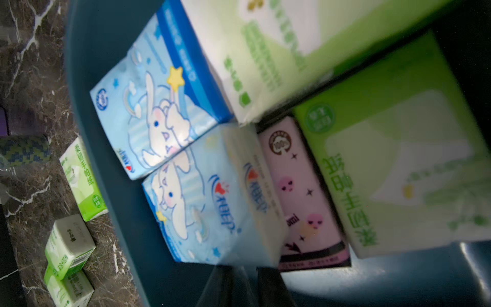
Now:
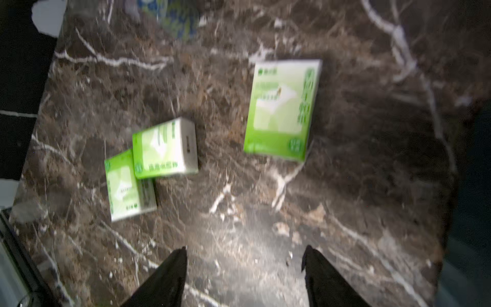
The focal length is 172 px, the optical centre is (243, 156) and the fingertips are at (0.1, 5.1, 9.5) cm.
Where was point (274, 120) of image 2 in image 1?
[81, 191]
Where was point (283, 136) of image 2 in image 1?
[88, 198]
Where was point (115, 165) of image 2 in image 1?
[47, 279]
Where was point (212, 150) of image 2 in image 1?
[95, 225]
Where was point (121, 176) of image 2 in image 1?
[52, 286]
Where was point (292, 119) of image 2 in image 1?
[86, 184]
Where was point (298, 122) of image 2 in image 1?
[89, 185]
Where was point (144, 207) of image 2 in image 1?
[77, 299]
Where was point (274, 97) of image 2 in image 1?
[73, 177]
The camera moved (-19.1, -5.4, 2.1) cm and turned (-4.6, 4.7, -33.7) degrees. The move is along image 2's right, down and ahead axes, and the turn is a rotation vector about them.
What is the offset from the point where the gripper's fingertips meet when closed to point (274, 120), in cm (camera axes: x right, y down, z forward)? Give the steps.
Match in image 1: (81, 191)
Lens distortion: small
Corrected for the turn = (81, 191) rotated by (4.6, -4.7, 33.7) degrees = (64, 71)
Disparity in x = 64 - 274 = -210 px
Pixels from centre = 64 - 243 = -179 px
Depth = (focal length · move right - pixels from centre · move ahead) / disparity = (172 · (-19.1) - (-179) · 2.1) / (-210) = (-3285.2 - (-375.9)) / (-210) = -2909.3 / (-210) = 13.9 cm
Right of the camera ≈ 2.6 cm
Down from the camera ≈ -2.7 cm
Offset = (right, down, depth) - fingertips = (2.6, -2.7, 13.9) - (0.1, 5.1, 9.5) = (2.5, -7.8, 4.4) cm
Between the fingers? no
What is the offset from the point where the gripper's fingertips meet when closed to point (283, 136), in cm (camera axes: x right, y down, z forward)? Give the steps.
Match in image 1: (88, 198)
Lens distortion: small
Corrected for the turn = (88, 198) rotated by (4.6, -4.7, 33.7) degrees = (67, 82)
Disparity in x = 67 - 283 = -216 px
Pixels from centre = 67 - 243 = -176 px
Depth = (focal length · move right - pixels from centre · move ahead) / disparity = (172 · (-19.1) - (-176) · 2.1) / (-216) = (-3285.2 - (-369.6)) / (-216) = -2915.6 / (-216) = 13.5 cm
Right of the camera = (x - centre x) · depth / focal length = (283 - 243) · 13.5 / 172 = 3.1 cm
Down from the camera = (y - centre y) · depth / focal length = (136 - 156) · 13.5 / 172 = -1.6 cm
Offset = (right, down, depth) - fingertips = (3.1, -1.6, 13.5) - (0.1, 5.1, 9.5) = (3.0, -6.7, 4.0) cm
Between the fingers? no
